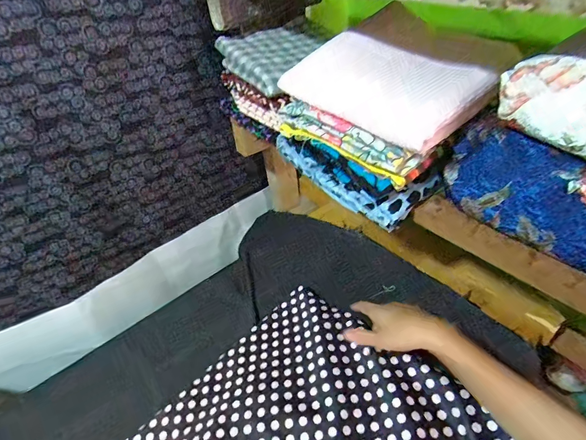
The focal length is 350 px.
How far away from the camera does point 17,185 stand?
529 millimetres

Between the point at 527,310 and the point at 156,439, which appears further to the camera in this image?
the point at 527,310

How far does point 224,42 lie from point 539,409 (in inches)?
23.72

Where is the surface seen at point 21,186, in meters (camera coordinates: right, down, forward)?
(-0.408, -0.051, 0.533)

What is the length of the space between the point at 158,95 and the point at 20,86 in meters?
0.196

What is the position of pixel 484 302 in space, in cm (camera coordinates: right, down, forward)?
(30.5, 13.1, 56.6)

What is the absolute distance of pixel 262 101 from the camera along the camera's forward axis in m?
0.511

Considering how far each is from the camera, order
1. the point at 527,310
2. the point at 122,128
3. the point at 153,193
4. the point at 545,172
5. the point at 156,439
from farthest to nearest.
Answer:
the point at 153,193
the point at 122,128
the point at 527,310
the point at 156,439
the point at 545,172

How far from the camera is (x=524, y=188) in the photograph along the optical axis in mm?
324

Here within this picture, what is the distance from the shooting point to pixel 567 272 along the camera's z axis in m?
0.326

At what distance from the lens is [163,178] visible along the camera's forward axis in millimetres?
691

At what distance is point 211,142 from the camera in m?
0.723

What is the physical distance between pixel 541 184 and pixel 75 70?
60.5cm

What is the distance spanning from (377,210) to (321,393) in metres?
0.241

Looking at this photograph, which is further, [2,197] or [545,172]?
[2,197]

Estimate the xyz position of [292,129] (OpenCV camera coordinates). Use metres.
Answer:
(-0.001, -0.117, 0.458)

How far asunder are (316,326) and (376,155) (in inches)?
10.75

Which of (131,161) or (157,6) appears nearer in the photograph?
(157,6)

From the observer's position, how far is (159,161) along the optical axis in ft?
2.199

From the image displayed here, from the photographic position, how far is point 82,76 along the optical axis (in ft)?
1.732

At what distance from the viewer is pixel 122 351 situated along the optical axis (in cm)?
55.9

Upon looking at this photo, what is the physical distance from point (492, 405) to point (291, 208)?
482mm

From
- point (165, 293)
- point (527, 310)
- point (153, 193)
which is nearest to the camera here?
point (527, 310)
